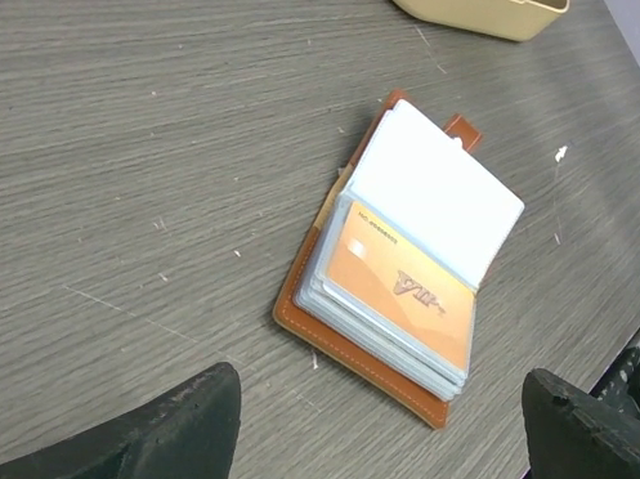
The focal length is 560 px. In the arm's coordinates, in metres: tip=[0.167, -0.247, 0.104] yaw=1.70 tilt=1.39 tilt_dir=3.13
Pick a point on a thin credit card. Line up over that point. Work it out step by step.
Thin credit card: at (383, 269)
Going straight down, the gripper lands at: (240, 443)
Gap right in the picture ≈ 0.051 m
Gap up in the picture ≈ 0.086 m
Picture right, in the arm's axes = (cos(yaw), sin(yaw)) = (cos(1.70), sin(1.70)) = (-0.129, 0.992)
Picture up, in the arm's axes = (-sin(yaw), cos(yaw)) = (-0.992, -0.129)
Move = gap right × picture right + gap up × picture up = 0.051 × (-0.129, 0.992) + 0.086 × (-0.992, -0.129) = (-0.092, 0.039) m
New position = tip + move = (0.167, -0.247) + (-0.092, 0.039) = (0.075, -0.208) m
Distance to move = √((-0.092)² + 0.039²) = 0.100 m
Lined up to begin with (within 0.02 m)? 0.100 ≥ 0.02, so no
